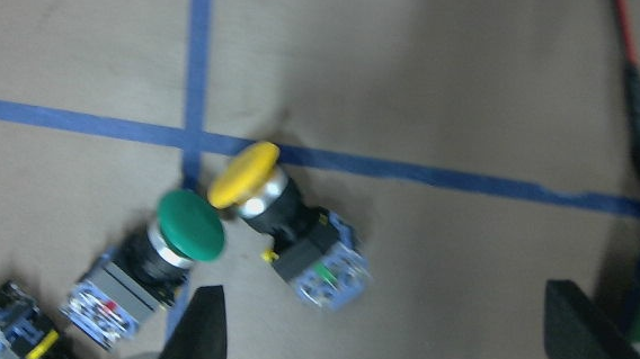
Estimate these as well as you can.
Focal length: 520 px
Question: You're trying to reach the green button at pixel <190, 224>. Move left or right?
Answer: left

Question: How far does the hand have to reach forward to get level with the green button at pixel <190, 224>? Report lengths in cm.
Answer: 7.4

